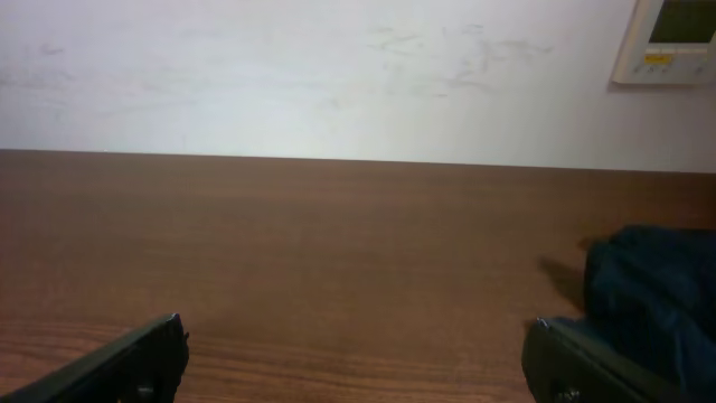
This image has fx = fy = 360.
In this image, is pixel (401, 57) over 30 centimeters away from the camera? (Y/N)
Y

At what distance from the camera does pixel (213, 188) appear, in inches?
Pixel (213, 188) sits 21.2 inches from the camera.

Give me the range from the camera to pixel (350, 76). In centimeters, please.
Pixel (350, 76) has a depth from the camera of 57.1 centimeters.

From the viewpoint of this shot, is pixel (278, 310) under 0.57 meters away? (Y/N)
Y

